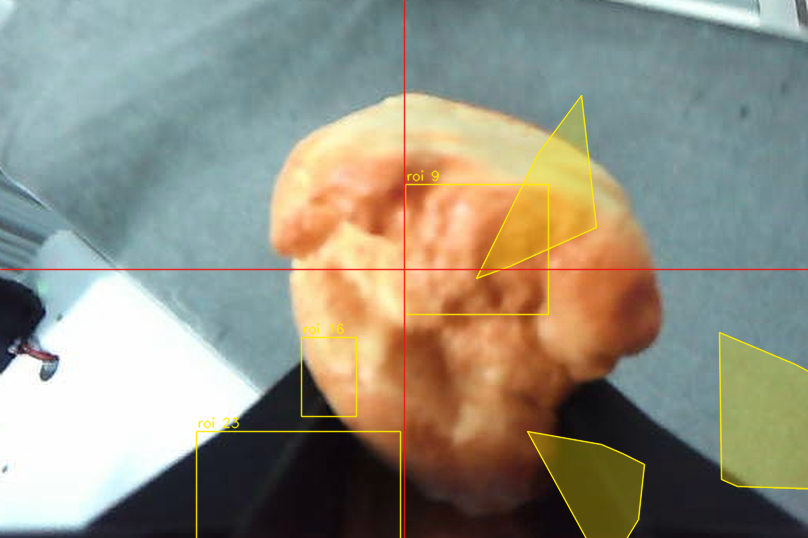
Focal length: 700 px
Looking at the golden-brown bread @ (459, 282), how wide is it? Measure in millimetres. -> Approximately 47 millimeters.
